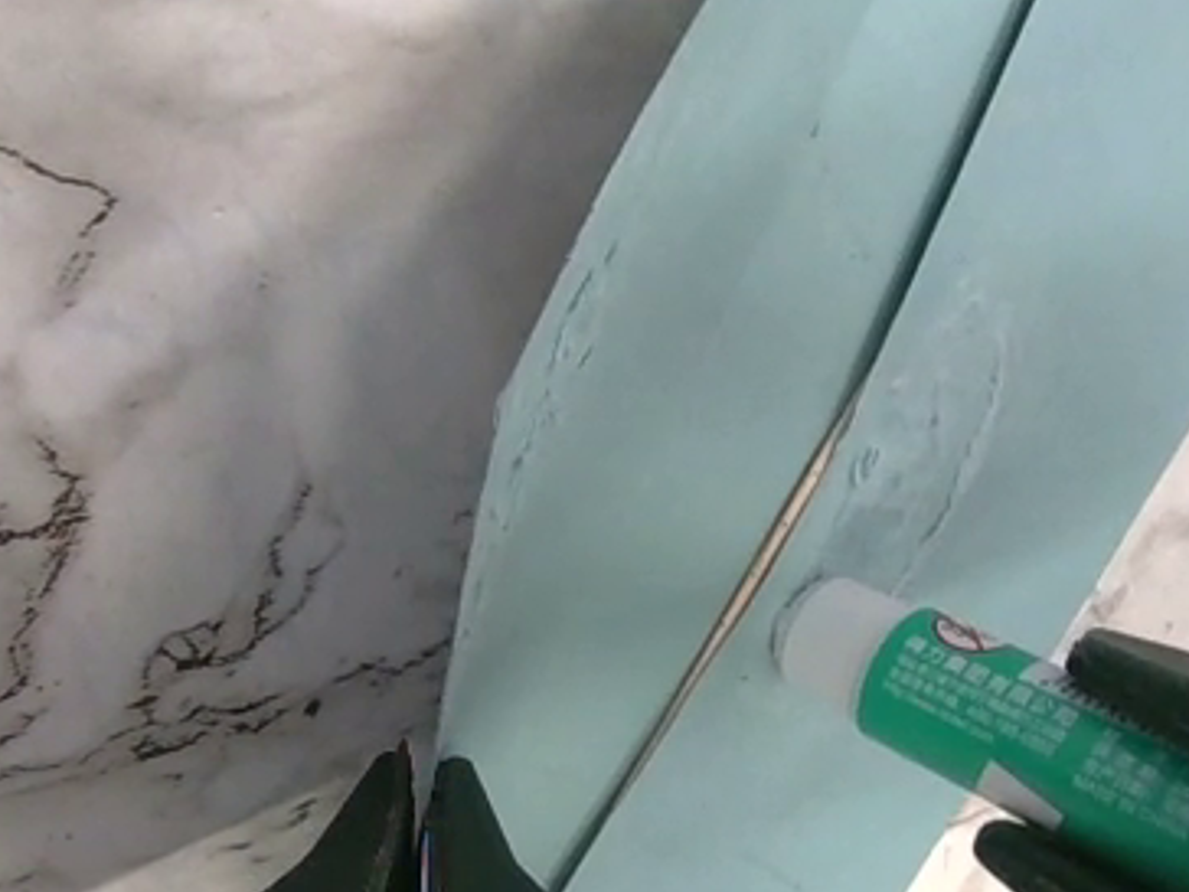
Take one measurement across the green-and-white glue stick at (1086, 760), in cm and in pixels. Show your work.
Real size ≈ 1.5 cm
Endpoints: (1051, 827), (1111, 714)
Size in pixels = sqrt((1111 - 1051)^2 + (827 - 714)^2) = 128 px
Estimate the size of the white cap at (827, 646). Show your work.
Real size ≈ 1.6 cm
Endpoints: (805, 687), (860, 587)
Size in pixels = sqrt((860 - 805)^2 + (687 - 587)^2) = 114 px
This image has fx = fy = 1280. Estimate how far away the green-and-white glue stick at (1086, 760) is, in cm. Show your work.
Depth = focal length * real size / size in pixels = 1280 * 1.5 / 128 = 15.0 cm
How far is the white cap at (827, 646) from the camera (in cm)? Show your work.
Depth = focal length * real size / size in pixels = 1280 * 1.6 / 114 = 18.0 cm
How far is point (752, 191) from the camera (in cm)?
14.4
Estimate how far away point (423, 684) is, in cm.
15.6
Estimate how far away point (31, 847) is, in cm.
13.8
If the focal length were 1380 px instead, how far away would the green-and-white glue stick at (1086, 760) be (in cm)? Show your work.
Depth = focal length * real size / size in pixels = 1380 * 1.5 / 128 = 16.2 cm
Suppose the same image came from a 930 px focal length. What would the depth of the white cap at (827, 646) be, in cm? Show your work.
Depth = focal length * real size / size in pixels = 930 * 1.6 / 114 = 13.1 cm
